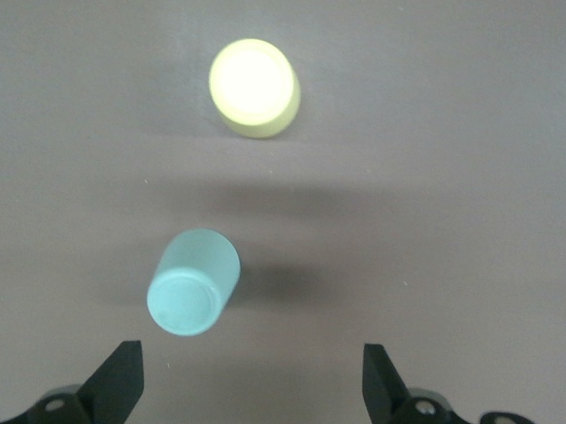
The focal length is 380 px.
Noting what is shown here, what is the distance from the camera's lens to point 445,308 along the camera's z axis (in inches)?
14.71

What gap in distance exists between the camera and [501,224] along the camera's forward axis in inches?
14.05

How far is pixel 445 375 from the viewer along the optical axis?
1.278 ft

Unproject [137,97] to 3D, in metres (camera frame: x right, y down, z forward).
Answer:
(-0.128, -0.101, 0.328)

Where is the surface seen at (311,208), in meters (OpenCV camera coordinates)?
(0.026, -0.004, 0.351)

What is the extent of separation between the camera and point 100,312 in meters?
0.369

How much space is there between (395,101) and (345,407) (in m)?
0.314

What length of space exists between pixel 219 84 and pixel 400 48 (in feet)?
0.559

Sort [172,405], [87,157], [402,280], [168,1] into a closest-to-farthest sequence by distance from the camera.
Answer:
[168,1] → [87,157] → [402,280] → [172,405]

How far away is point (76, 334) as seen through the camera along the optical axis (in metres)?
0.374

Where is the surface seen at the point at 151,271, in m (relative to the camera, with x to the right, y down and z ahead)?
(-0.127, 0.057, 0.362)

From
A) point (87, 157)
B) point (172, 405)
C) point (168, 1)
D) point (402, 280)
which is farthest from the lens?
point (172, 405)

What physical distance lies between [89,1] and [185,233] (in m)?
0.212

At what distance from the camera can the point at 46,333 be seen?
37.3cm

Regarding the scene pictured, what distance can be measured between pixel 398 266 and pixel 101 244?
28.6 centimetres

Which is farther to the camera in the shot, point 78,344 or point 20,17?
point 78,344

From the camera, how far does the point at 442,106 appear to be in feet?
1.096

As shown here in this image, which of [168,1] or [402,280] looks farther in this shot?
[402,280]

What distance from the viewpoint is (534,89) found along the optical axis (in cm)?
33.2

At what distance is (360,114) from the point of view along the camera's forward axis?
33.5cm

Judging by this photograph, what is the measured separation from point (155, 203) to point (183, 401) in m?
0.213

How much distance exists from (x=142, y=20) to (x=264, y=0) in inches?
4.12

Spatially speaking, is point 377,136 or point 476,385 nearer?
point 377,136
